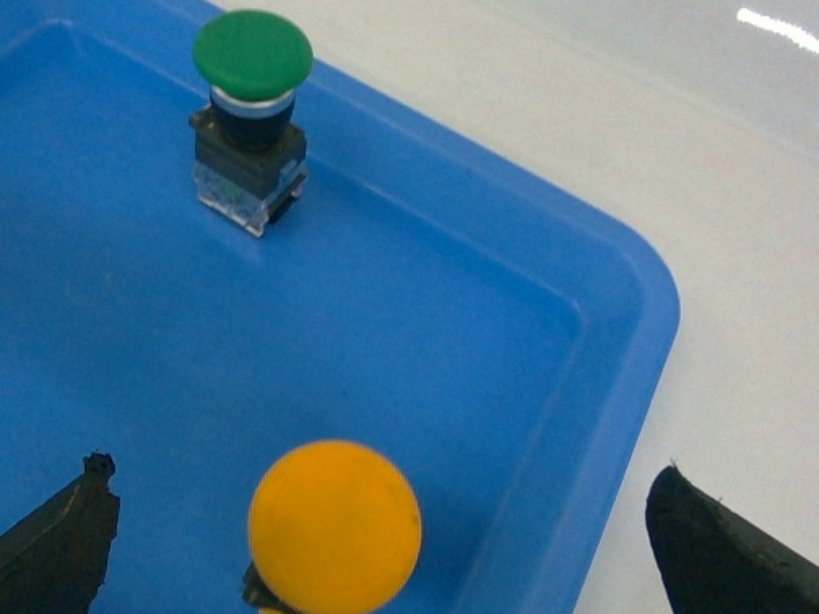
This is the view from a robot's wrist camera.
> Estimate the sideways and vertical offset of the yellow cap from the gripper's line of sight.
Left 0.3 in and down 1.3 in
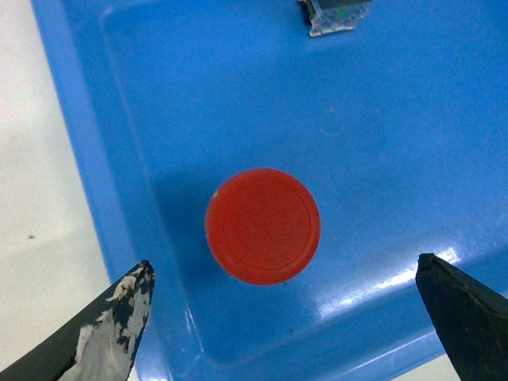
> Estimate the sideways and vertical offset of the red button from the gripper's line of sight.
Left 0.3 in and up 0.4 in
